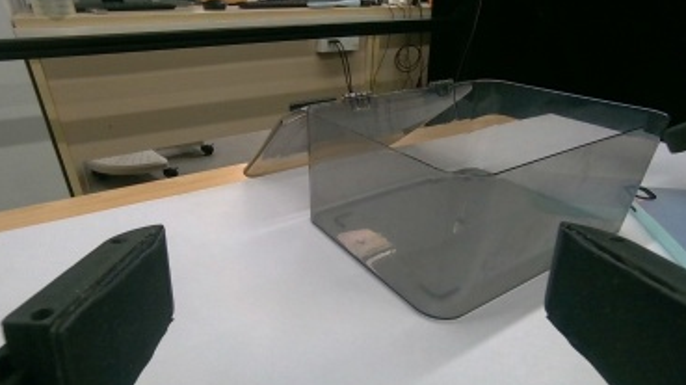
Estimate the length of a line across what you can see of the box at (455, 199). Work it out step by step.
Actual span: about 25.1 cm
Endpoints: (311, 199), (633, 199)
Span in the image = 633 - 311 = 322 px
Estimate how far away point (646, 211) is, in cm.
36.6
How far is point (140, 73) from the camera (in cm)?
123.8
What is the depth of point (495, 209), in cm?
21.3
